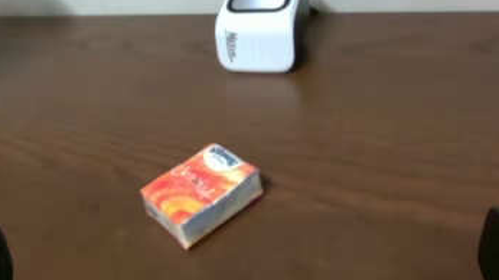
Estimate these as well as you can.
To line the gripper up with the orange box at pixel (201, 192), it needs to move 2.4 centimeters left.
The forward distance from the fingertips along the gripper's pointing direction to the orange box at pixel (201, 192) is 19.5 centimeters.
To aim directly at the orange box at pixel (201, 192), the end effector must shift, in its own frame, down.
